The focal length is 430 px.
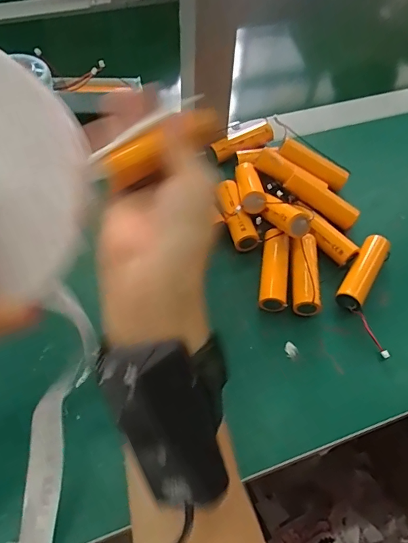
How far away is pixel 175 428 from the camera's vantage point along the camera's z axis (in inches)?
6.47

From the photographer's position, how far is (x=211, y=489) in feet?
0.58

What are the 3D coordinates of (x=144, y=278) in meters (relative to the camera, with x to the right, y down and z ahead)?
(-0.027, 0.003, 0.199)

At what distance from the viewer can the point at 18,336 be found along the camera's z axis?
13.14 inches

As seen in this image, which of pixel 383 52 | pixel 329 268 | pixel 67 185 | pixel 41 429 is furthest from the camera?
pixel 383 52

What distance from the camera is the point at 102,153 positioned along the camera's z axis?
0.771 feet

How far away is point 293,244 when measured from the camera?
36.6cm

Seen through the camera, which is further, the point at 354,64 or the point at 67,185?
the point at 354,64

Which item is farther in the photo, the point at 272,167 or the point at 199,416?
the point at 272,167

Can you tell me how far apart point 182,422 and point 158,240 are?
8.3cm

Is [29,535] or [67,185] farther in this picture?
[29,535]

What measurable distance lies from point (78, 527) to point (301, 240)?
266 millimetres

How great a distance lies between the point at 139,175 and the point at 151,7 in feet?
1.67

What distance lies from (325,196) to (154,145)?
197mm

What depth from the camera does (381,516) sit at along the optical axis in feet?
2.46

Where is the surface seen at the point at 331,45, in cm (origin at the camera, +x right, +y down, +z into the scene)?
(26.2, -46.6, 88.8)

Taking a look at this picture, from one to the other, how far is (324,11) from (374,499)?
88.8 centimetres

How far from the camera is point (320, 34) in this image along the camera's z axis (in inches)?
33.47

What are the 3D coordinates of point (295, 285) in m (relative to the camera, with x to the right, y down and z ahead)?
(0.073, 0.011, 0.346)

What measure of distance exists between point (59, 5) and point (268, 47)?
39.1 centimetres

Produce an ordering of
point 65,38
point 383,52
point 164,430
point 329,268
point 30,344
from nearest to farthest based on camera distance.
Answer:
point 164,430 < point 30,344 < point 329,268 < point 65,38 < point 383,52

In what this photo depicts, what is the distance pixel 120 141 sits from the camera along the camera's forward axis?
0.781 feet

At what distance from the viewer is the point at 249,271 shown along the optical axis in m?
0.38
